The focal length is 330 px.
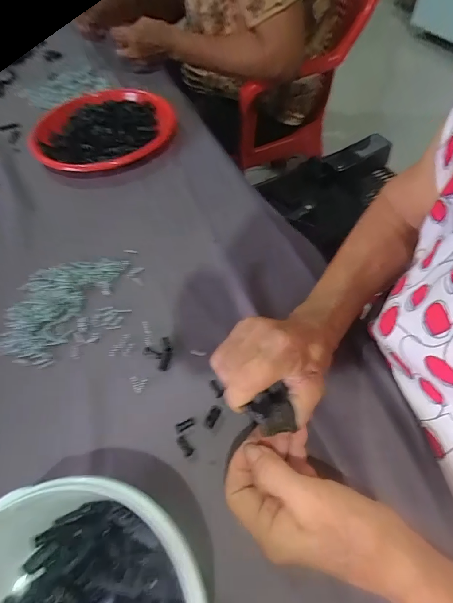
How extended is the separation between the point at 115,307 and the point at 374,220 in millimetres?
288

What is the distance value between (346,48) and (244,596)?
2.734 feet

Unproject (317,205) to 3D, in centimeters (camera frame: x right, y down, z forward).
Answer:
(17.1, -18.1, 62.1)

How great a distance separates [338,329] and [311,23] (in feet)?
2.043

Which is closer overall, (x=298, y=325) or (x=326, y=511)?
(x=326, y=511)

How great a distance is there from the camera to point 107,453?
0.278 m

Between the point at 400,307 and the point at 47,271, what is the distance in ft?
1.220

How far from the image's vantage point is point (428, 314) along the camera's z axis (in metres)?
0.227

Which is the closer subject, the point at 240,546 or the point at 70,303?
the point at 240,546

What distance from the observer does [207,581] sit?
0.226 m

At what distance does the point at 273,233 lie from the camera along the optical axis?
16.78 inches

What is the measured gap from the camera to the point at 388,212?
0.331 meters

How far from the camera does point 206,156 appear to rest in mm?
501

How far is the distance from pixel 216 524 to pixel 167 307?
201 millimetres

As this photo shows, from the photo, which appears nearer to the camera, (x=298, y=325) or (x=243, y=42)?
(x=298, y=325)

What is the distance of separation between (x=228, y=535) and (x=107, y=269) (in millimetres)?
288

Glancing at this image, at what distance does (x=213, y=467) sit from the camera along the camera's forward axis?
0.899 ft

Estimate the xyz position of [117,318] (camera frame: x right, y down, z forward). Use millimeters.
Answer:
(-116, 18, 350)

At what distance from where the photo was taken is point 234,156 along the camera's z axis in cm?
79.3

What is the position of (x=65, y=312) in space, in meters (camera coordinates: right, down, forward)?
(-0.174, 0.012, 0.356)

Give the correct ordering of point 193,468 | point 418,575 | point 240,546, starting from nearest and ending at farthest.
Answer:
point 418,575 → point 240,546 → point 193,468

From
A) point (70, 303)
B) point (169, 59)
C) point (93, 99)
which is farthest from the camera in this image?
point (169, 59)

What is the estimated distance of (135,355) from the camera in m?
0.325
